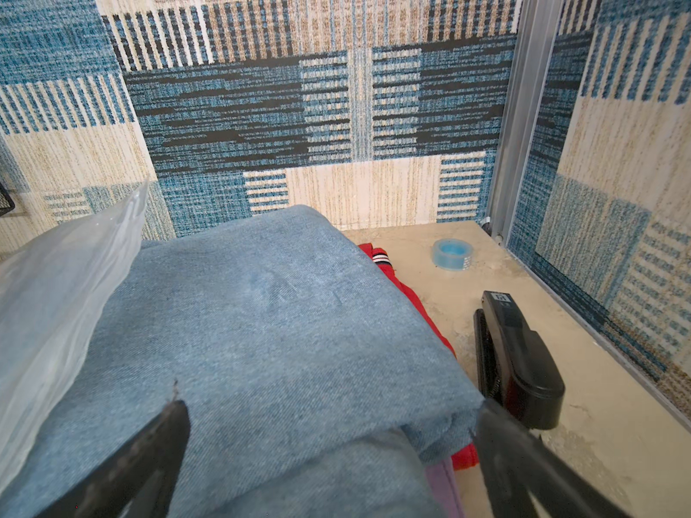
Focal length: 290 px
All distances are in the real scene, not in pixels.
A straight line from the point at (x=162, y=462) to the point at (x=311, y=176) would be 45 centimetres long.
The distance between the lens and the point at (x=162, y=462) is 8 centimetres.
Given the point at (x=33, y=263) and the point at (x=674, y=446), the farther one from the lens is the point at (x=674, y=446).
